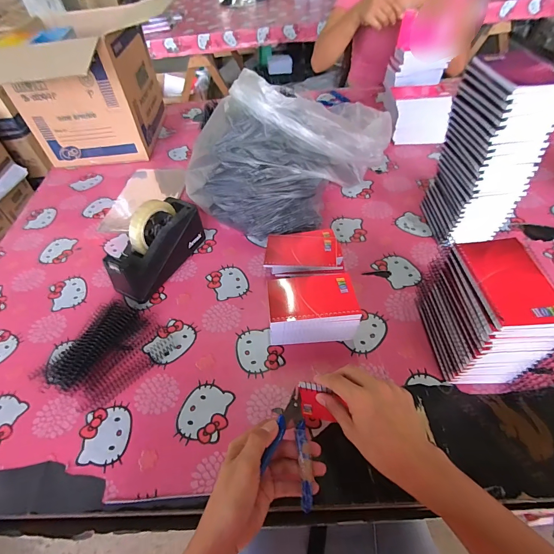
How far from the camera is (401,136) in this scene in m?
0.906

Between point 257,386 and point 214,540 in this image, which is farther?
point 257,386

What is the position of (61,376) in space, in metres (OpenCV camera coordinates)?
(-0.325, 0.151, 0.475)

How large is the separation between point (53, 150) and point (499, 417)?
1.189 meters

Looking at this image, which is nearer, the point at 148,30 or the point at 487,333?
the point at 487,333

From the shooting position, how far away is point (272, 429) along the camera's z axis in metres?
0.360

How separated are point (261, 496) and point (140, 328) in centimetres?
33.9

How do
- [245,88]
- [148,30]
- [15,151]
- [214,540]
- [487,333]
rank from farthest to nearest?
[15,151]
[148,30]
[245,88]
[487,333]
[214,540]

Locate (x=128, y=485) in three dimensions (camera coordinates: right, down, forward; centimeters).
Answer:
(-19.4, 27.1, 41.0)

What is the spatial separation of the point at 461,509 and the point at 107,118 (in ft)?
3.463

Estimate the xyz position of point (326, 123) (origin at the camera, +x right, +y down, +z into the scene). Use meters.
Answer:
(0.090, -0.282, 0.617)

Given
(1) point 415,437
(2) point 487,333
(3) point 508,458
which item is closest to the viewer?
(1) point 415,437

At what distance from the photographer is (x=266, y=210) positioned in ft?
2.172

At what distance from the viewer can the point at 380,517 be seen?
411 millimetres

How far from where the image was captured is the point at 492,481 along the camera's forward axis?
409 mm

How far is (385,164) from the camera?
869 millimetres

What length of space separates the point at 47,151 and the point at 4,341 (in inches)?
24.24

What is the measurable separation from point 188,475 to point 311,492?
0.164 metres

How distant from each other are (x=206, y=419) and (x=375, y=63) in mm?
1246

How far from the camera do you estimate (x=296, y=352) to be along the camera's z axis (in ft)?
1.746

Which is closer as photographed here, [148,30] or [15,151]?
[148,30]

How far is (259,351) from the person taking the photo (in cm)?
53.2

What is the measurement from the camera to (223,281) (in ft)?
2.081
